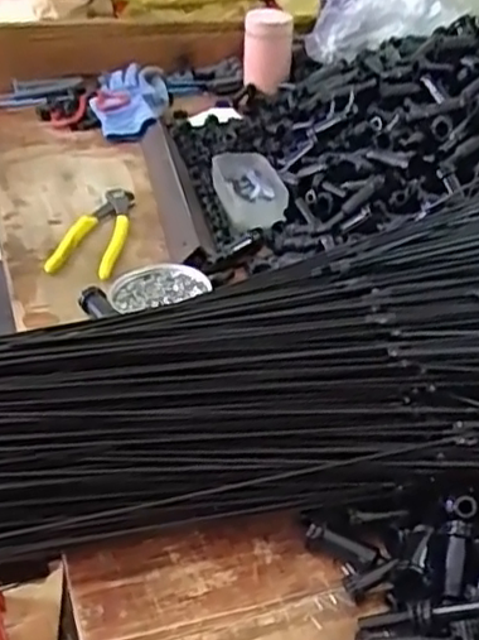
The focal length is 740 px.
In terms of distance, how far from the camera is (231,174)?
87.3cm

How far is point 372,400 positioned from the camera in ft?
1.534

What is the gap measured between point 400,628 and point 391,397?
144 millimetres

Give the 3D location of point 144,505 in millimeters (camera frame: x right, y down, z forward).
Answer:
(-59, 114, 451)

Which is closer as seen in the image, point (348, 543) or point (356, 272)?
point (348, 543)

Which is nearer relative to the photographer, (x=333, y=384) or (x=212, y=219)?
(x=333, y=384)

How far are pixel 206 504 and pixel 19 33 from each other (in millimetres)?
771

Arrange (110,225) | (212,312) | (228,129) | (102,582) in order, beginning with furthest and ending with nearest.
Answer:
(228,129)
(110,225)
(212,312)
(102,582)

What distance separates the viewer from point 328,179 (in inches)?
31.21

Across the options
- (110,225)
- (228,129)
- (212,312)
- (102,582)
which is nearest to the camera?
(102,582)

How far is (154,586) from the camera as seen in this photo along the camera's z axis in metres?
0.442

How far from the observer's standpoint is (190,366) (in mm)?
475

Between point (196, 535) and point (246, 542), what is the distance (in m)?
0.033

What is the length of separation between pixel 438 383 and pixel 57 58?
0.758 m

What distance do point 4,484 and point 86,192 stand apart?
18.96 inches

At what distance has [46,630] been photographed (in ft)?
3.953

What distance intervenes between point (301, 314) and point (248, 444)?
9.7 centimetres

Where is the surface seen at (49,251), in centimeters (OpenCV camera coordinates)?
(-18.6, -6.4, 76.5)

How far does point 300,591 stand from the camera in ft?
1.444

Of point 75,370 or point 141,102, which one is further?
point 141,102

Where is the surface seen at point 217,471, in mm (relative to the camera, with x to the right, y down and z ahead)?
(-14, 93, 450)

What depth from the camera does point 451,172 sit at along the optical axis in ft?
2.425

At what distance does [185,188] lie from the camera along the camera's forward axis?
0.857m
